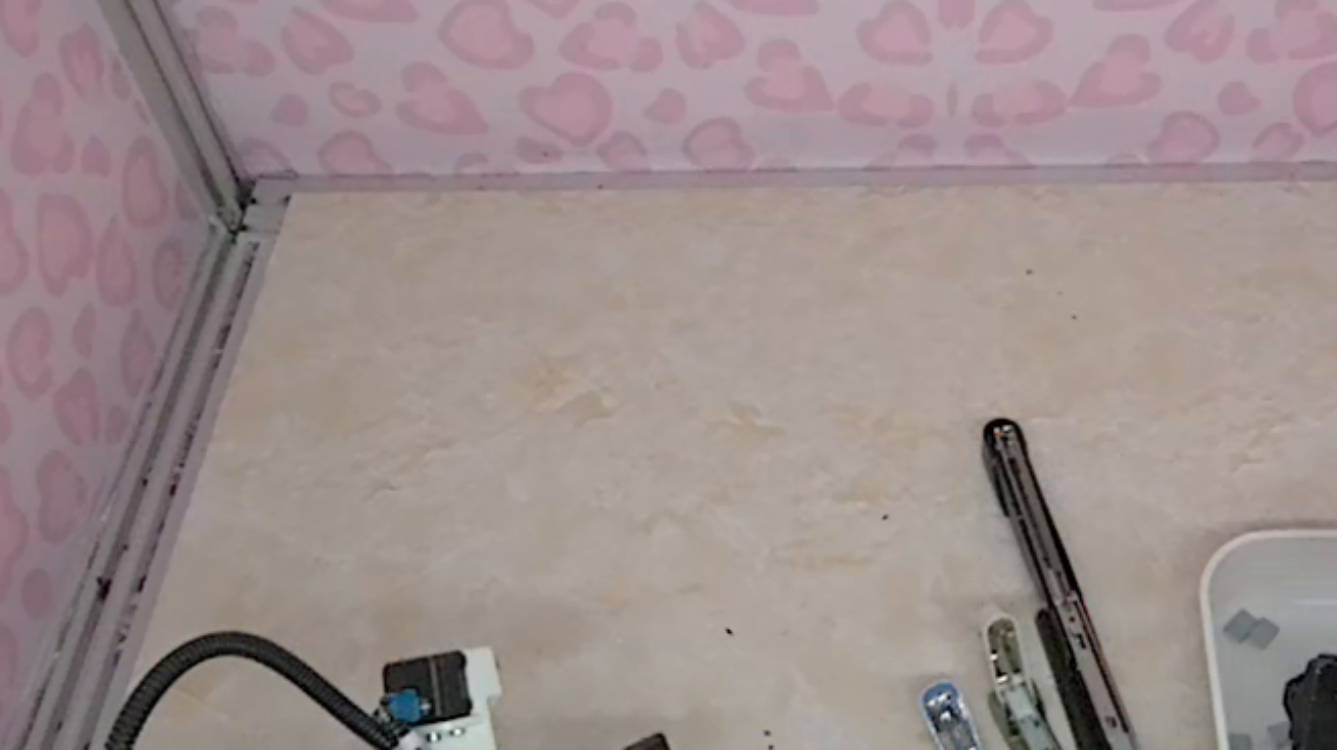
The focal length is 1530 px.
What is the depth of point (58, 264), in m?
1.048
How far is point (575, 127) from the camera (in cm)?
123.5
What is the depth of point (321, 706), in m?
0.673
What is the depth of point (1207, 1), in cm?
114.1
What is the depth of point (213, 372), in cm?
114.7
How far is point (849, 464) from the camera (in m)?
1.061
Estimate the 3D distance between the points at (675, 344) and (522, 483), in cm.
15.5
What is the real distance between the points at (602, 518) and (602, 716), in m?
0.144
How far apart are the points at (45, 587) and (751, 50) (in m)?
0.623
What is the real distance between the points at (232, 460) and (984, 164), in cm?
61.4
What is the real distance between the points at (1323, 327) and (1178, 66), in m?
0.230
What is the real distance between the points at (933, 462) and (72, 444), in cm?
60.0
